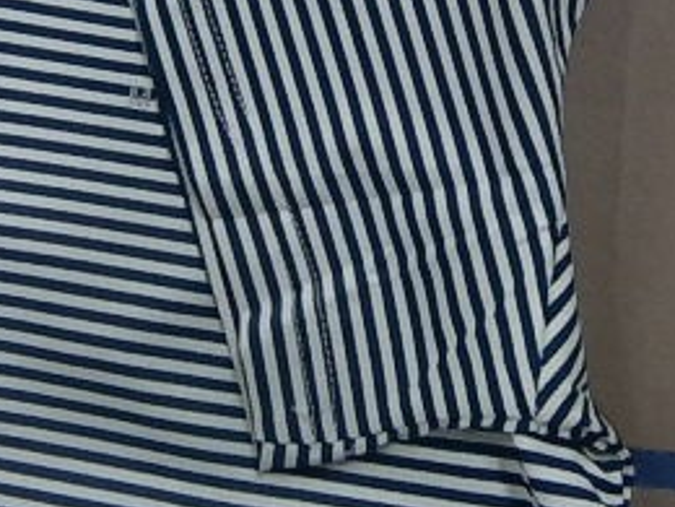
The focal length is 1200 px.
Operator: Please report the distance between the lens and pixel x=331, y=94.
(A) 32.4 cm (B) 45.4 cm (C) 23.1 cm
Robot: A
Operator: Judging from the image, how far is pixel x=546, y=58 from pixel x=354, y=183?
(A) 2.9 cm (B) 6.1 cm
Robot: B
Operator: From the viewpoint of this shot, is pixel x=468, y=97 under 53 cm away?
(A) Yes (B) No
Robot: A
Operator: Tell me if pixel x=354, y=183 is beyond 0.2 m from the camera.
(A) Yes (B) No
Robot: A
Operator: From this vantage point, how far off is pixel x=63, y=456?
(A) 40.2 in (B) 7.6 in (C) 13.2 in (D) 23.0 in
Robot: C
